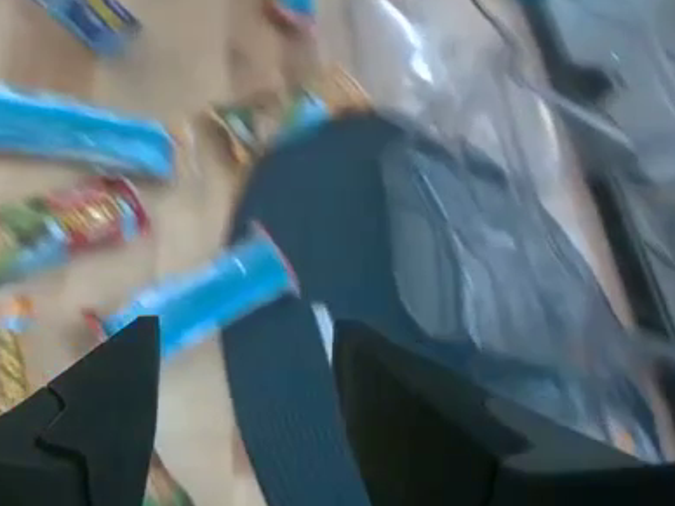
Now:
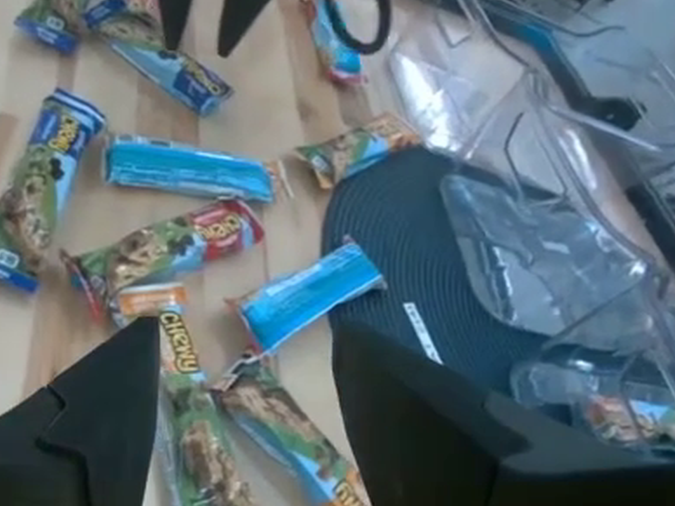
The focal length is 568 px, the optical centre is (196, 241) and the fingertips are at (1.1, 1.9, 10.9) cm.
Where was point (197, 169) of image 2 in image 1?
[75, 133]
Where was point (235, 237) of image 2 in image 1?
[112, 226]
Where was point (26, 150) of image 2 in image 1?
out of view
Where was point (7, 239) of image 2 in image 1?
out of view
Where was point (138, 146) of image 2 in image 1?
out of view
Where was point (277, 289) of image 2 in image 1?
[155, 297]
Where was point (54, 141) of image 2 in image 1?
out of view
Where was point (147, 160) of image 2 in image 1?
[7, 118]
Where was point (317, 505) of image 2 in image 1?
out of view
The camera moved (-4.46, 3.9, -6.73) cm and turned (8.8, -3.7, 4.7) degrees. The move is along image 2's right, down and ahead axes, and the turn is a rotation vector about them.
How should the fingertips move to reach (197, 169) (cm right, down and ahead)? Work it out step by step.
In image 1: (75, 133)
Lens distortion: small
With the camera's turn undone = (75, 133) rotated by (-8.8, 3.7, -4.7) degrees = (110, 231)
Parallax in x = 110 - 197 = -87 px
Pixels from centre = 110 - 196 = -86 px
Depth = (focal length * move right - pixels from centre * move ahead) / parallax = (568 * (-4.46) - (-86) * (-6.73)) / (-87) = (-2533.28 - 578.78) / (-87) = -3112.06 / (-87) = 35.8 cm
Right of the camera = (x - centre x) * depth / focal length = (197 - 196) * 35.8 / 568 = 0.1 cm
Down from the camera = (y - centre y) * depth / focal length = (169 - 241) * 35.8 / 568 = -4.5 cm
Offset = (right, down, depth) - fingertips = (0.1, -4.5, 35.8) - (1.1, 1.9, 10.9) = (-1.0, -6.4, 24.9) cm
Is that point where the fingertips would close? no
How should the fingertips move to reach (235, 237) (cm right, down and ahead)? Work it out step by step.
In image 1: (112, 226)
Lens distortion: small
With the camera's turn undone = (112, 226) rotated by (-8.8, 3.7, -4.7) degrees = (151, 319)
Parallax in x = 151 - 235 = -84 px
Pixels from centre = 151 - 196 = -45 px
Depth = (focal length * move right - pixels from centre * move ahead) / parallax = (568 * (-4.46) - (-45) * (-6.73)) / (-84) = (-2533.28 - 302.85) / (-84) = -2836.13 / (-84) = 33.8 cm
Right of the camera = (x - centre x) * depth / focal length = (235 - 196) * 33.8 / 568 = 2.3 cm
Down from the camera = (y - centre y) * depth / focal length = (237 - 241) * 33.8 / 568 = -0.2 cm
Offset = (right, down, depth) - fingertips = (2.3, -0.2, 33.8) - (1.1, 1.9, 10.9) = (1.2, -2.1, 22.9) cm
Is that point where the fingertips would close? no
